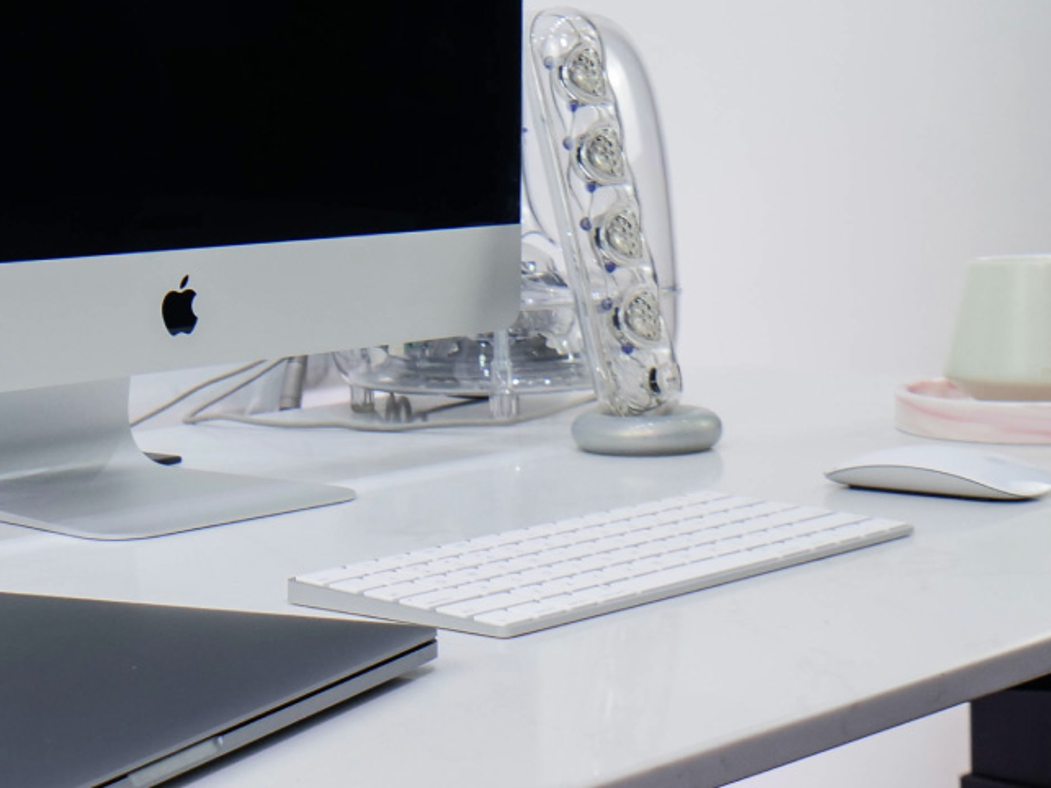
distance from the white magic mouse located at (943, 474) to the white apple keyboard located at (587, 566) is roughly 0.22 m
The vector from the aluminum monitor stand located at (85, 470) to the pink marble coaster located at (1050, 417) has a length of 0.49 m.
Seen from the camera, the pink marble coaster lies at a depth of 1.43 m.
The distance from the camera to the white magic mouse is 1.26 m.
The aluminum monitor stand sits 1.37 m from the camera.
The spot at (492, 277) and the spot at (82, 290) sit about 0.26 m from each other.
